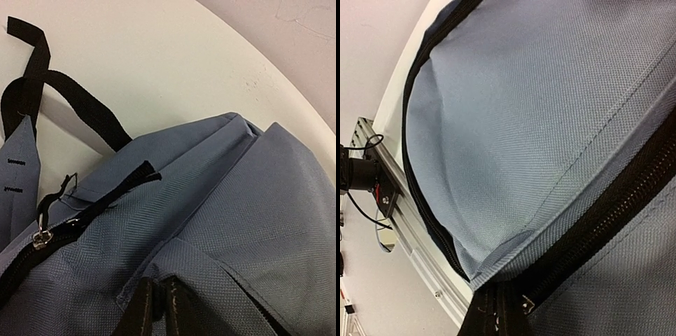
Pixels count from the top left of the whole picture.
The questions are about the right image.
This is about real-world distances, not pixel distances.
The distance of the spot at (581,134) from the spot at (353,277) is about 28 in.
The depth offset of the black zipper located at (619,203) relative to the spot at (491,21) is -3 in.
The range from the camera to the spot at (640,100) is 4 in.
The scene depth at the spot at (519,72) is 5 in.
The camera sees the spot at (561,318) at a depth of 4 in.
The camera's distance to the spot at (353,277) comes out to 21 in.
